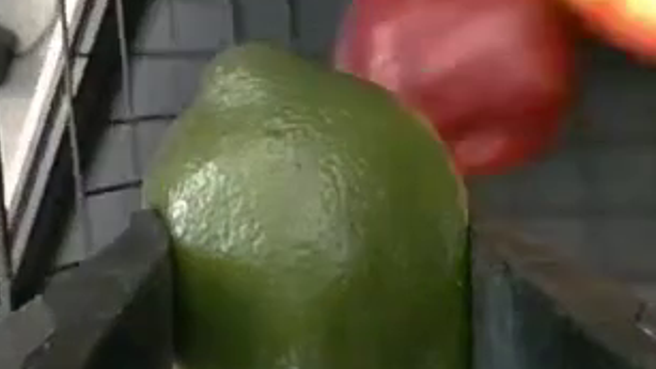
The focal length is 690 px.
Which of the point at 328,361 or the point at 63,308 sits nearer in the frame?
the point at 63,308

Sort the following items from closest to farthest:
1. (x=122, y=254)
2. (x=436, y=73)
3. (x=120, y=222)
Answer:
(x=122, y=254) < (x=436, y=73) < (x=120, y=222)

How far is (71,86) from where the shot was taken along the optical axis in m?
0.323

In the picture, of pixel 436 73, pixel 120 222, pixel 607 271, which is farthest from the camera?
pixel 120 222

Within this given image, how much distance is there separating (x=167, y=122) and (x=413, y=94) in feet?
0.533

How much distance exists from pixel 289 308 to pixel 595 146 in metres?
0.201

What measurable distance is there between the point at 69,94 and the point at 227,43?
8.1 centimetres

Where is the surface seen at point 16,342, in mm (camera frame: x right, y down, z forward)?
(-29, 15, 64)

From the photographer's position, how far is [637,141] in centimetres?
25.8

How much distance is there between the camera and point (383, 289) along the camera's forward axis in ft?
0.313

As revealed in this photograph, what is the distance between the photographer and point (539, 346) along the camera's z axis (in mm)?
85

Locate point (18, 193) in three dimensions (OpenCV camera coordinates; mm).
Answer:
(-165, 5, 355)

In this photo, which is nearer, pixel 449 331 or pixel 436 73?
pixel 449 331

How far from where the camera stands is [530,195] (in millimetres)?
275

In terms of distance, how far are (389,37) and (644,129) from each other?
0.351 ft

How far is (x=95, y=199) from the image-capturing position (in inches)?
14.14

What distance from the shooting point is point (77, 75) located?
33.0 centimetres

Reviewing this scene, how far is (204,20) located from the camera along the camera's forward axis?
0.316 meters

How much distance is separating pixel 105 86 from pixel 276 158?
0.272 meters

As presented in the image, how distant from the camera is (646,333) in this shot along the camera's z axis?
7.2 cm

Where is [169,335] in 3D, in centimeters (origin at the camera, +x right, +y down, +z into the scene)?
(-2.2, 2.1, 9.6)

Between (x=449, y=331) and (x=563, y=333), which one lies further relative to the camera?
(x=449, y=331)
